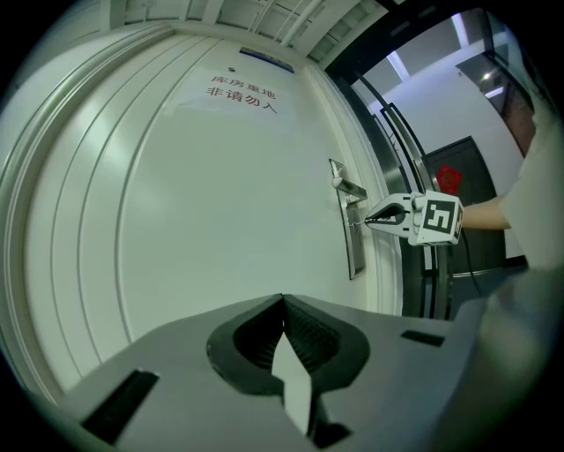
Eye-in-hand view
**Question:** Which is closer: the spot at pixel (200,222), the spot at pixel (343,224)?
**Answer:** The spot at pixel (200,222), it seems.

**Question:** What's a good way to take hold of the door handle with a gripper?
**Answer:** Close the jaws gently around the lever.

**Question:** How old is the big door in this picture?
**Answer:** I can't tell the door's age from a photo.

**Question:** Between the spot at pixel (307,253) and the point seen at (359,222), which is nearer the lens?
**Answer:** The spot at pixel (307,253), by the look of it.

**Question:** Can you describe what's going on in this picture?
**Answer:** A fisheye view shows a pale door with red Chinese writing on it, a gripper with a black-and-white square marker held near the door's metal handle, and another dark-tipped gripper in the foreground.

